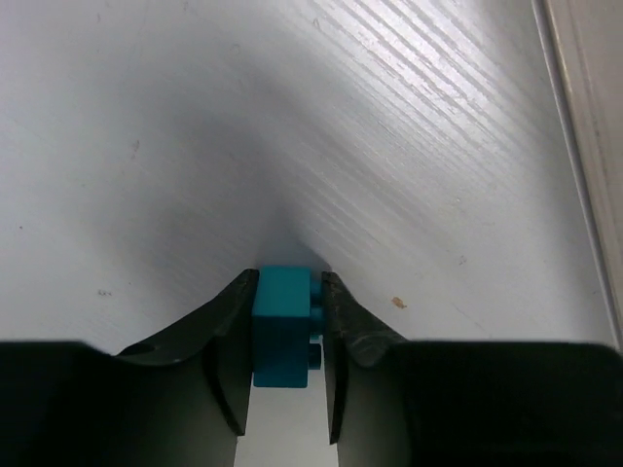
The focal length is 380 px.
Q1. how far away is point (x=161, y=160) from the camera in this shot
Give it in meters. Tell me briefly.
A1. From the lens, point (x=161, y=160) is about 0.135 meters away.

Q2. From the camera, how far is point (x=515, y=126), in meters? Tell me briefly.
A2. In camera coordinates, point (x=515, y=126) has a depth of 0.128 meters.

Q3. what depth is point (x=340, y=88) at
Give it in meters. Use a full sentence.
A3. The distance from the camera to point (x=340, y=88) comes out to 0.124 meters.

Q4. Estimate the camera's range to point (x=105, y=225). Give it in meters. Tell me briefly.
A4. In camera coordinates, point (x=105, y=225) has a depth of 0.146 meters.

